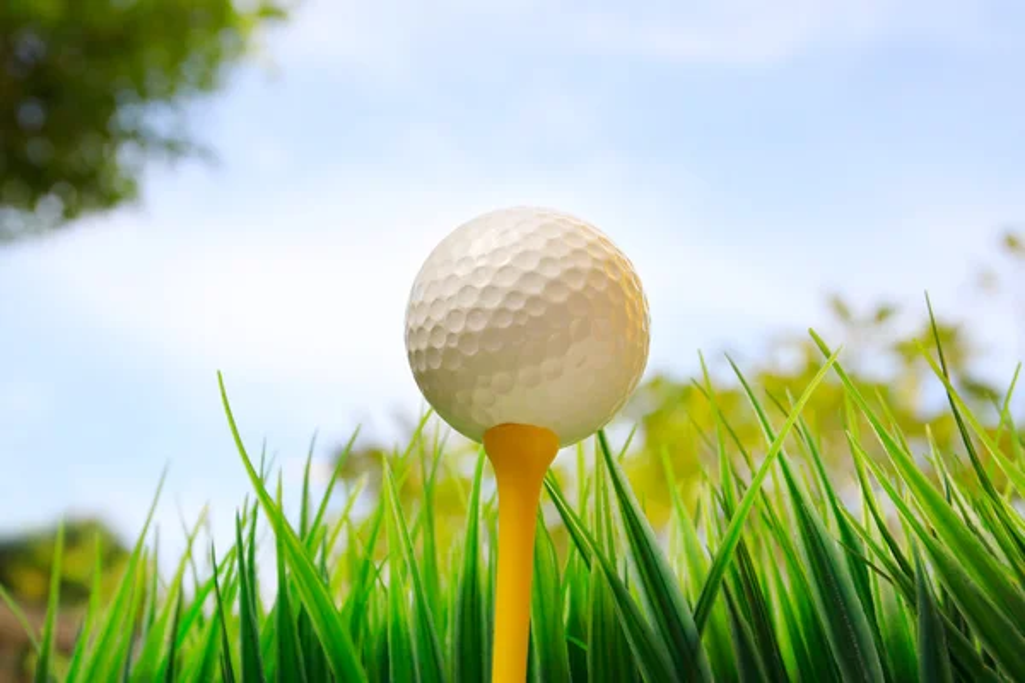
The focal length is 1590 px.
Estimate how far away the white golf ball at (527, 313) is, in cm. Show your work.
Endpoints: (404, 327), (650, 327)
Real size ≈ 4.0 cm
Apparent size = 650 − 404 = 246 px
Distance from the camera = focal length × real size / apparent size = 1590 × 4.0 / 246 = 25.9 cm
